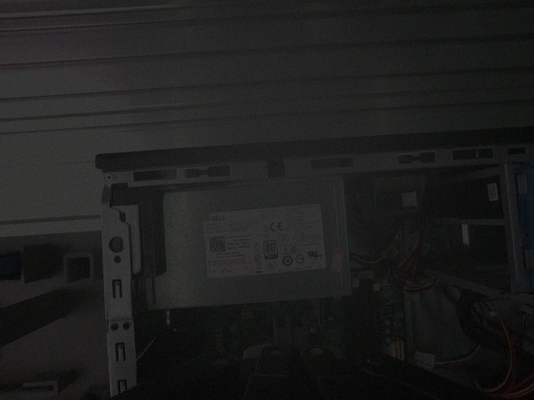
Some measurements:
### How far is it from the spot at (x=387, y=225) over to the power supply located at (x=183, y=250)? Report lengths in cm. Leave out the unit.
24.5

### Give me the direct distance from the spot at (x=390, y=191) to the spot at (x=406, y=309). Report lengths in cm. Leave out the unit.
19.8

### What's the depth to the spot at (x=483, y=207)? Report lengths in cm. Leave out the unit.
24.5

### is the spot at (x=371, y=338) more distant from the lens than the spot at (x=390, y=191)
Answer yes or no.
Yes

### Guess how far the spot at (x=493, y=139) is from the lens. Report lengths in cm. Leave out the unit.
21.2

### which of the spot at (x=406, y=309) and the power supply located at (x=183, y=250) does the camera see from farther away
spot at (x=406, y=309)

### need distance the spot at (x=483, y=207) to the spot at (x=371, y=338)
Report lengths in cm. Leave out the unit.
18.2

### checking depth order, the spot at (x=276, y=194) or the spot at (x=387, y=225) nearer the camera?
spot at (x=276, y=194)

